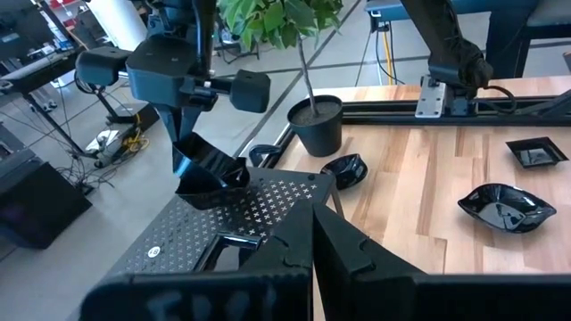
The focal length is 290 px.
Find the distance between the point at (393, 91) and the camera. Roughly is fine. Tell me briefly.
Looks like 75 cm.
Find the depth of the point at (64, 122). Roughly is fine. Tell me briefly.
363 cm, roughly.
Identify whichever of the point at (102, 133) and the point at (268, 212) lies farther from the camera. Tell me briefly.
The point at (102, 133).
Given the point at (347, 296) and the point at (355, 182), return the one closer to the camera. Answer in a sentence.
The point at (347, 296) is closest.
